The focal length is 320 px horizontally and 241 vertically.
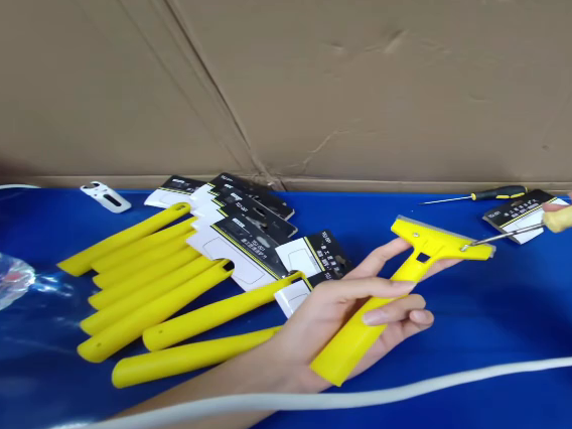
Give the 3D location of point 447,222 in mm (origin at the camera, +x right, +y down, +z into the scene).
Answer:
(207, 16, 381)

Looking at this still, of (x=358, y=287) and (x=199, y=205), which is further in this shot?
(x=199, y=205)

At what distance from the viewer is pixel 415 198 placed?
0.426m

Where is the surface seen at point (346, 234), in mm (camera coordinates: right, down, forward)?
(76, 34, 406)

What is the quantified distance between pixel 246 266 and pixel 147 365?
0.126 meters

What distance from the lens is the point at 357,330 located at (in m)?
0.243

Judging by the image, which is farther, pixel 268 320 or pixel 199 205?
pixel 199 205

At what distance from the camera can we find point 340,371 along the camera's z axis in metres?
0.239

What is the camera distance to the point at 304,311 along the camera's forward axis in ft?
0.867

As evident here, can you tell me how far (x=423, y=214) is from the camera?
401mm

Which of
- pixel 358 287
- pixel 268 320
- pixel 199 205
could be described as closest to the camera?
pixel 358 287

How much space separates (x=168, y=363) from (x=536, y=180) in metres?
0.486

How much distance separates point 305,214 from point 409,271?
207mm

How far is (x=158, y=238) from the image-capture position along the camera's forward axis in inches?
17.63

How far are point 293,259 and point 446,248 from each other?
0.564 feet

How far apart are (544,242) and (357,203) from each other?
25.5 centimetres

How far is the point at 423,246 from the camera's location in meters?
0.287

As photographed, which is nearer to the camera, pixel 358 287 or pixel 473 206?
pixel 358 287

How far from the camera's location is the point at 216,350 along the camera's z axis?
316 millimetres

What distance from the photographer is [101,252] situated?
1.509 ft

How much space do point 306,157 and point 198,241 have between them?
178mm

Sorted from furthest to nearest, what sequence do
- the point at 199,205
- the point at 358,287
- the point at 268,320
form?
the point at 199,205 > the point at 268,320 > the point at 358,287

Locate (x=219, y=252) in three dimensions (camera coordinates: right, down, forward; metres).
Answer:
(-0.066, 0.053, 0.392)
